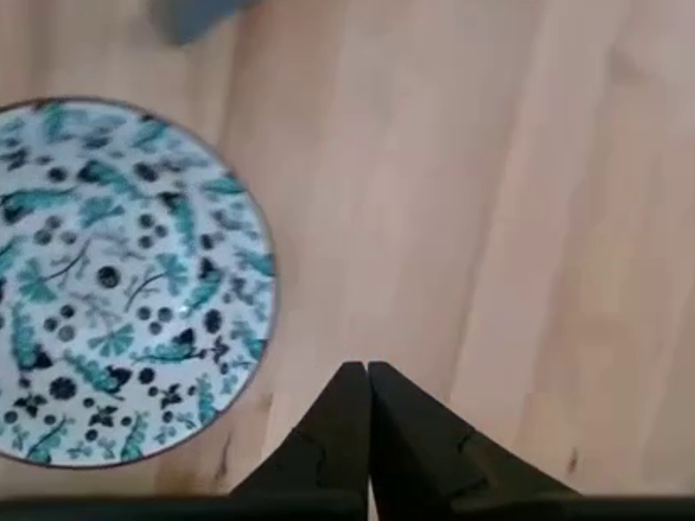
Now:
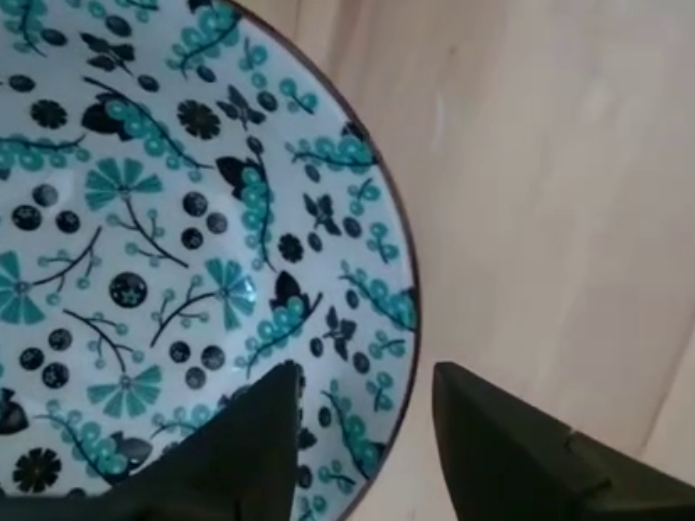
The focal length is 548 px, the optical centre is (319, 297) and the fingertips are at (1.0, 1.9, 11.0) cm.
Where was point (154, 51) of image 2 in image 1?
[120, 140]
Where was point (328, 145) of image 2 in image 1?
[217, 183]
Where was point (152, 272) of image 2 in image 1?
[122, 265]
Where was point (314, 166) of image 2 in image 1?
[212, 194]
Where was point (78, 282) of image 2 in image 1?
[76, 274]
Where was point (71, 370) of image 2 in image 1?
[76, 329]
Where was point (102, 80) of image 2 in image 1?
[88, 155]
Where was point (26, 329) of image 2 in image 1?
[46, 306]
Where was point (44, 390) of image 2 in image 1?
[61, 343]
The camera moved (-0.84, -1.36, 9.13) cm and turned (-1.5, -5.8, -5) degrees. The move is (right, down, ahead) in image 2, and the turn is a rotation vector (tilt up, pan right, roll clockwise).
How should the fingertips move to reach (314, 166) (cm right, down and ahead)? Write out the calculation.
Match in image 1: (212, 194)
Lens distortion: too large to triangulate
Estimated depth ≈ 10.4 cm
Right of the camera = (x - centre x) × depth / focal length = (314 - 319) × 10.4 / 548 = -0.1 cm
Down from the camera = (y - centre y) × depth / focal length = (166 - 297) × 10.4 / 548 = -2.5 cm
From the fingertips = (right, down, depth) - fingertips = (-0.1, -2.5, 10.4) - (1.0, 1.9, 11.0) = (-1.1, -4.4, -0.6) cm
Between the fingers? no
